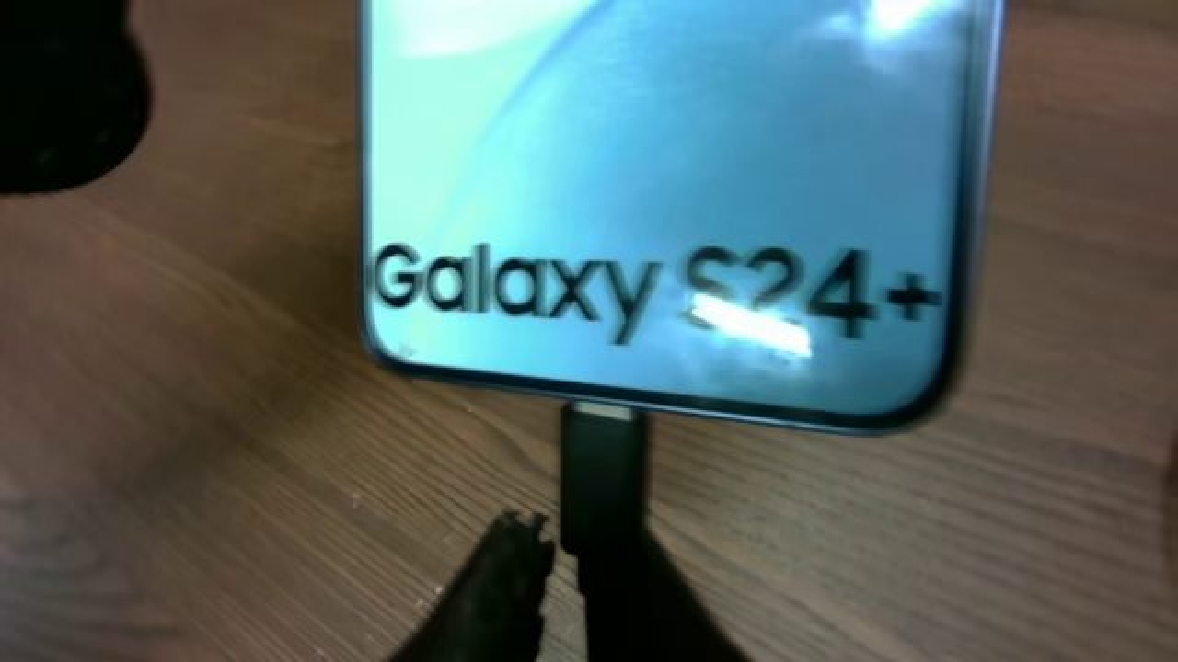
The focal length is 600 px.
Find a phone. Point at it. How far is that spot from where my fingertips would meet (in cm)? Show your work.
Where the fingertips would meet: pixel (582, 547), depth: about 9.5 cm
Phone: pixel (676, 173), depth: about 6.7 cm
Forward = object depth - fingertip depth = 6.7 - 9.5 = -2.8 cm
Right of the fingertips: about 1.1 cm
Down from the fingertips: about -5.2 cm
Straight-line distance = sqrt(forward^2 + right^2 + down^2) = sqrt((-2.8)^2 + 1.1^2 + (-5.2)^2) = 6.0 cm
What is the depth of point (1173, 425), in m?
0.26
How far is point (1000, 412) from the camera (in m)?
0.27
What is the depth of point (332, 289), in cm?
36.7
